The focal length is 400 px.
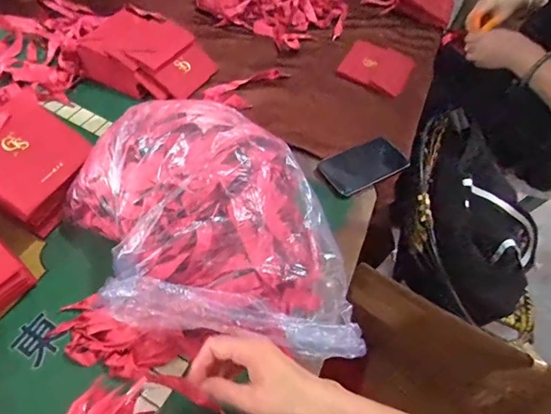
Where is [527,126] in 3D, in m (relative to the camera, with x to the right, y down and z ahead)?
(0.566, -0.183, 0.976)

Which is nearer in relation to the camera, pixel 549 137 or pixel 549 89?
pixel 549 89

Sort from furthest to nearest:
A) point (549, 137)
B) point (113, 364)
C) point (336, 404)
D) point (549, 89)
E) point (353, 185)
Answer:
point (549, 137) > point (549, 89) > point (353, 185) > point (113, 364) > point (336, 404)

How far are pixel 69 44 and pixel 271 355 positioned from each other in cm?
73.4

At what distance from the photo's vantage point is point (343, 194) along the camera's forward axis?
0.68 metres

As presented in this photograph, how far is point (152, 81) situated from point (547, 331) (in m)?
1.23

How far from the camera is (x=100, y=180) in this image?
0.51 metres

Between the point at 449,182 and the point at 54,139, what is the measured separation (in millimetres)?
660

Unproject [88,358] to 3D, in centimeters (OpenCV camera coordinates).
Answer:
(-23.2, 18.7, 47.5)

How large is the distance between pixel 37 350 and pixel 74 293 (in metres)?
0.09

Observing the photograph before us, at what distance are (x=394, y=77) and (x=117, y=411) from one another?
2.586ft

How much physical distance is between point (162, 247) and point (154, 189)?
0.07 metres

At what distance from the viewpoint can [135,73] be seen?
713 mm

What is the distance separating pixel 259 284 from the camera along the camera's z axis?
1.706 ft

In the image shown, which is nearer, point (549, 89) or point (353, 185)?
point (353, 185)

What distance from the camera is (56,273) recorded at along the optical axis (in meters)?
0.54

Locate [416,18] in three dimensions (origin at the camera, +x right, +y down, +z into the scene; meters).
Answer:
(0.340, -0.461, 1.026)

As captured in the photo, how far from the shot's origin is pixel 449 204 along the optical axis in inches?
30.21

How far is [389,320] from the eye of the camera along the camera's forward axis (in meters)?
0.92

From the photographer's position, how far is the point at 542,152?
1.02m

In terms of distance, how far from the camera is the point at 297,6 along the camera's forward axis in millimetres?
941

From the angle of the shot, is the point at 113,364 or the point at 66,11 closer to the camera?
the point at 113,364

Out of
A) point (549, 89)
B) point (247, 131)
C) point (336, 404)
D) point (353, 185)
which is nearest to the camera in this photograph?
point (336, 404)
